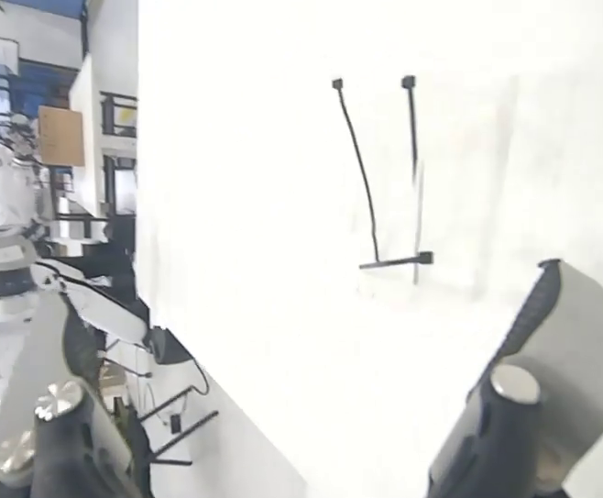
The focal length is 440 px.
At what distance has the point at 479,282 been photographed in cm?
18.3

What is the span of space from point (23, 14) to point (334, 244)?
490.3 cm

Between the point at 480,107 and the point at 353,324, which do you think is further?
the point at 353,324

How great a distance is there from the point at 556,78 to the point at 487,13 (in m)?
0.04

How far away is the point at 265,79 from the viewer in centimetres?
34.1

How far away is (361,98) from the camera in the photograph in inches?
9.50

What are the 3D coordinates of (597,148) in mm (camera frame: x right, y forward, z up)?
(102, 147, 34)

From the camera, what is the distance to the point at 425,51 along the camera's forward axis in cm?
20.2

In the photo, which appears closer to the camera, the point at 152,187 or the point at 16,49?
the point at 152,187

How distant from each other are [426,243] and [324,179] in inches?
3.64

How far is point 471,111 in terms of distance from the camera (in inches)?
7.26

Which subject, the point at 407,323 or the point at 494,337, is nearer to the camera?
the point at 494,337

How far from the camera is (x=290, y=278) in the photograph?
31.2 cm

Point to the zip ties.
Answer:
[366,176]

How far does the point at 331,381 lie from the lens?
0.875ft

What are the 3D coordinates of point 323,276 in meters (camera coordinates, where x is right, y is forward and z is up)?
(0.016, 0.275, -0.020)

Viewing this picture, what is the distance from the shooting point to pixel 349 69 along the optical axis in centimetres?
25.1

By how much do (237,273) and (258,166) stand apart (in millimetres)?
104
